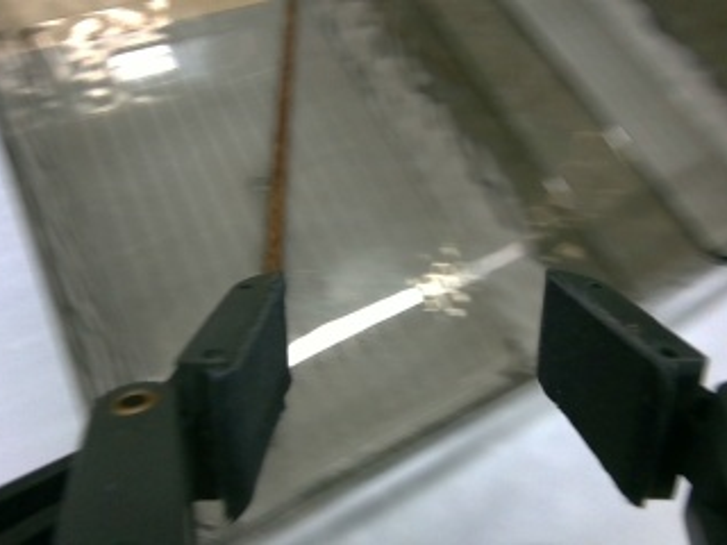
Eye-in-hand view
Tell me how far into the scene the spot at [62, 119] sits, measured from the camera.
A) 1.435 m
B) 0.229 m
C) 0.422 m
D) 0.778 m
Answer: B) 0.229 m
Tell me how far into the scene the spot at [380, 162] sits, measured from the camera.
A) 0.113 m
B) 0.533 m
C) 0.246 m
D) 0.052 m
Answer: C) 0.246 m
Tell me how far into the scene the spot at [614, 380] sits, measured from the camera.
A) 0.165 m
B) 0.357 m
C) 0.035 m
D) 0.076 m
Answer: D) 0.076 m
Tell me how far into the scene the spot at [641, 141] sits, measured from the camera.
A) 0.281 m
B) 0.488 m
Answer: A) 0.281 m
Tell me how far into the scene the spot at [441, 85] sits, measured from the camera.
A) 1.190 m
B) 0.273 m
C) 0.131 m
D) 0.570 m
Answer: B) 0.273 m
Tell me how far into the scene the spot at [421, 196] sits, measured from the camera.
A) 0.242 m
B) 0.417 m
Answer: A) 0.242 m
